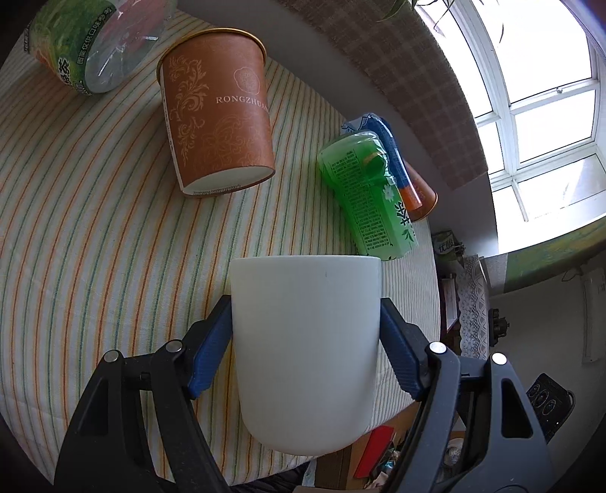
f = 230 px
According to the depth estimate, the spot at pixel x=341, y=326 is 8.2 centimetres from the camera.
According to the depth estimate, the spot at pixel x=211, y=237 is 13.0 centimetres from the camera.
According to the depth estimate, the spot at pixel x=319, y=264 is 8.2 centimetres from the camera.
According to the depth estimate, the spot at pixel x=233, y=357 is 11.9 centimetres from the camera.
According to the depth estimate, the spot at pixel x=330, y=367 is 8.0 centimetres from the camera.
